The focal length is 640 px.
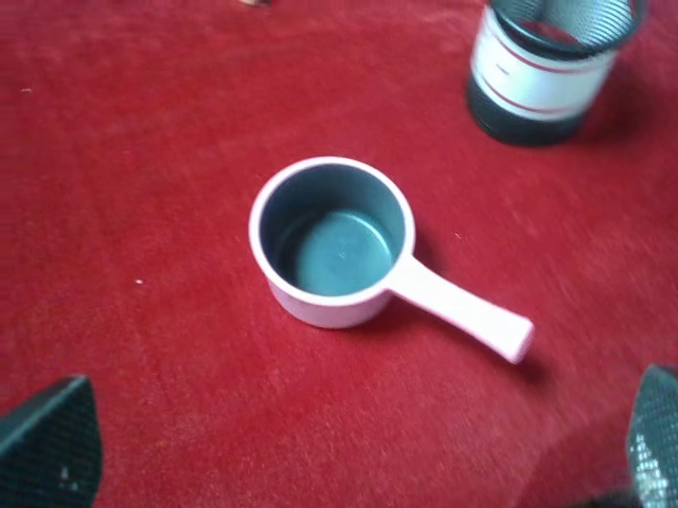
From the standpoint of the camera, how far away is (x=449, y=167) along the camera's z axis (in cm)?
42.4

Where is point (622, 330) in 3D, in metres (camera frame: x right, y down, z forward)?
(0.163, 0.043, 0.380)

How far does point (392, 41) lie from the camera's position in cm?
46.4

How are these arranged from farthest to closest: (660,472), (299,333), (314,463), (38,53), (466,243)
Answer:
(38,53)
(466,243)
(299,333)
(314,463)
(660,472)

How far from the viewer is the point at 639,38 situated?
470 millimetres

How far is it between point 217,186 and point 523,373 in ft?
0.72

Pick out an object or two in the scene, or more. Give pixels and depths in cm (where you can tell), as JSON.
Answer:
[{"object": "pink handled pot", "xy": [331, 247], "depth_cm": 39.3}, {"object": "black mesh cup", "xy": [546, 64]}]

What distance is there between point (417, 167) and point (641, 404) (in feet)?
1.07

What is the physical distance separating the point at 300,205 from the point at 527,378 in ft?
0.54

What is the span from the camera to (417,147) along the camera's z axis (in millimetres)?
429

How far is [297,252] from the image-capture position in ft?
1.28

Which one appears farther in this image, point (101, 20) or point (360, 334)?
point (101, 20)

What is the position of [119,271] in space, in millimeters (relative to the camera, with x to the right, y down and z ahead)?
(-136, 8, 390)

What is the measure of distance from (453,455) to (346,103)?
0.24m

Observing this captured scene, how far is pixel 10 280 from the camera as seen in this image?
386 mm

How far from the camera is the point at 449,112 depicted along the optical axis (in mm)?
441

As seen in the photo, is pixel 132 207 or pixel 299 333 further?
pixel 132 207

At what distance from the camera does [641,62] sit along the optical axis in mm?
461
